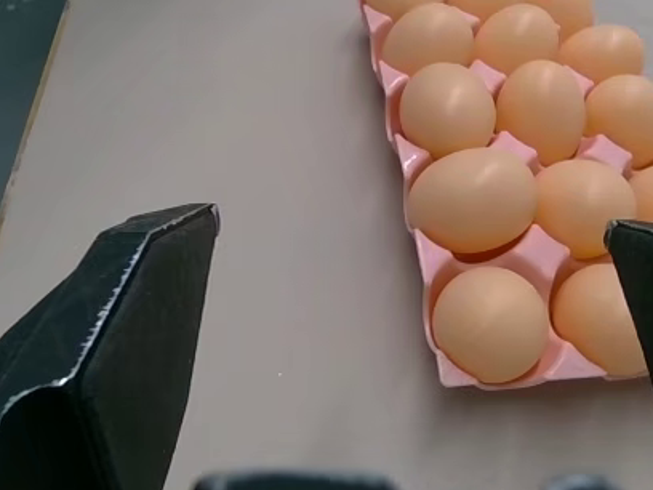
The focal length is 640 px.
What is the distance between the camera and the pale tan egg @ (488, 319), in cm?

20.3 cm.

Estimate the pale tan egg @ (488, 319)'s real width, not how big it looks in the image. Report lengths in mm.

38 mm.

